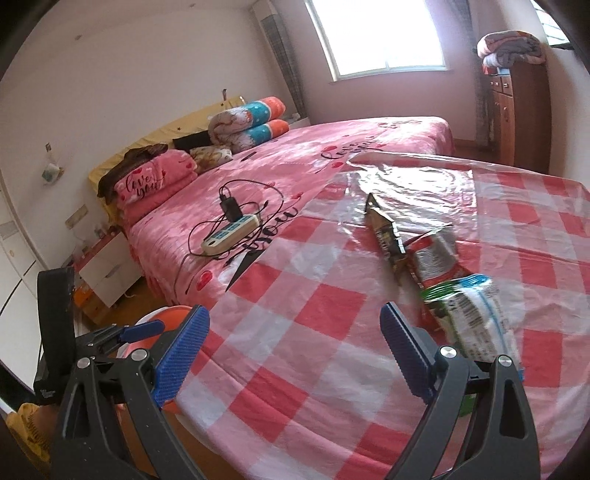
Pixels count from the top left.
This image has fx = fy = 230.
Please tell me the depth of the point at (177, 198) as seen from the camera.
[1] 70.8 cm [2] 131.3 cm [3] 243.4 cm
2
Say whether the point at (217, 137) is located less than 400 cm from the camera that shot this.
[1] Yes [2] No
1
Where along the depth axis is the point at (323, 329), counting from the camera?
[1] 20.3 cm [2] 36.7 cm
1
